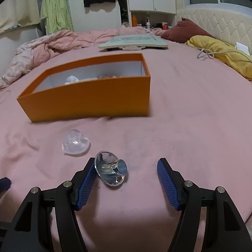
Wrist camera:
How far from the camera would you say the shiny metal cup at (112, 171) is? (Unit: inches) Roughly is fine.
4 in
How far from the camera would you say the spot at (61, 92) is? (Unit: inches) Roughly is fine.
6 in
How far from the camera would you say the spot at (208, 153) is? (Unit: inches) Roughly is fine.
5 in
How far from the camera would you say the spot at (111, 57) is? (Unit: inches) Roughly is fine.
9 in
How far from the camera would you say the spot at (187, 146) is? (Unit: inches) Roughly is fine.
5 in
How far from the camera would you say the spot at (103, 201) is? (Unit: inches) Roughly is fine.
4 in
